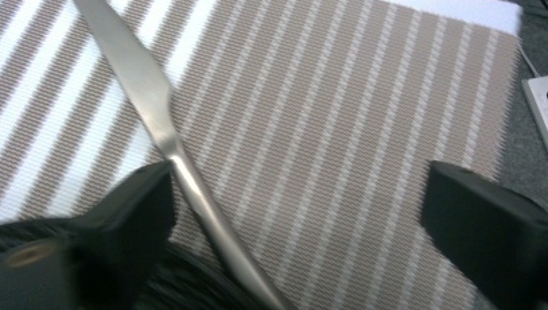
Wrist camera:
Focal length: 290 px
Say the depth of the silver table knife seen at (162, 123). 0.137 m.
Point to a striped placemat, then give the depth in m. (335, 103), 0.139 m
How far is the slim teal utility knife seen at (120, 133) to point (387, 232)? Not found.
